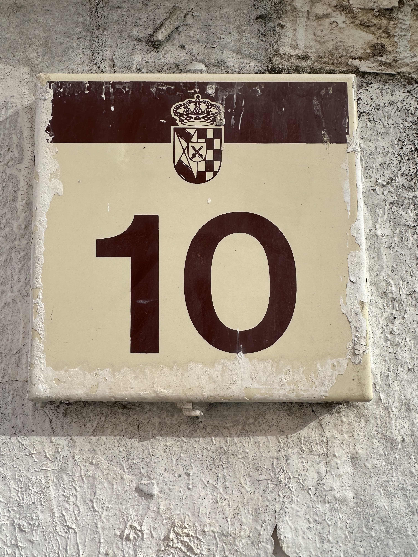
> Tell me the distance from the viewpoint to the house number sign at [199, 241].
The camera is 26.3 cm from the house number sign at [199, 241].
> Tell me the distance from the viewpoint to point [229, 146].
The camera is 26.6 cm from point [229, 146].
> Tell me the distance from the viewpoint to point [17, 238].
The camera is 27.9 cm from point [17, 238].
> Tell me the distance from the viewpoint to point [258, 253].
The camera is 26.3 cm from point [258, 253].
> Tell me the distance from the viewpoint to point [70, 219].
The camera is 26.3 cm from point [70, 219].
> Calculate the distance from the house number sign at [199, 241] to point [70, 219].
approx 6.3 cm
